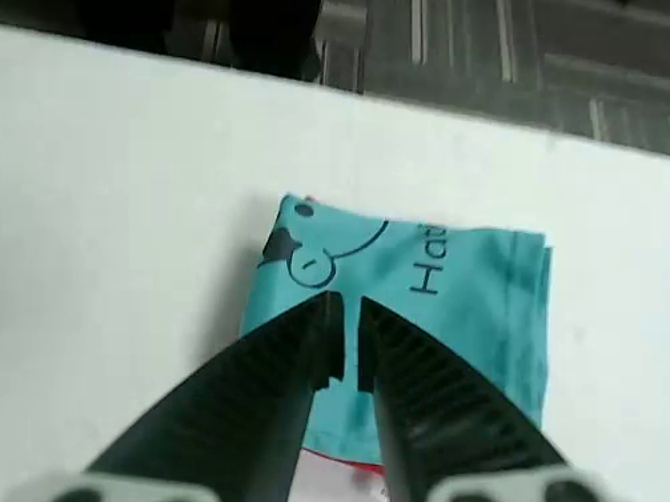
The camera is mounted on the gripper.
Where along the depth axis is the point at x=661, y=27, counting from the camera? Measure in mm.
1642 millimeters.

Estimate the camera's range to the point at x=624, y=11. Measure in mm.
1633 millimeters.

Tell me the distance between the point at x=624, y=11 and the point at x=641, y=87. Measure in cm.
27 centimeters.

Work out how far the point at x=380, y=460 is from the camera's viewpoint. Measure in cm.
30 centimeters.

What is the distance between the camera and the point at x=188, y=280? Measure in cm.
35 centimeters.

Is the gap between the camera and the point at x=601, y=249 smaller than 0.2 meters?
Nope.

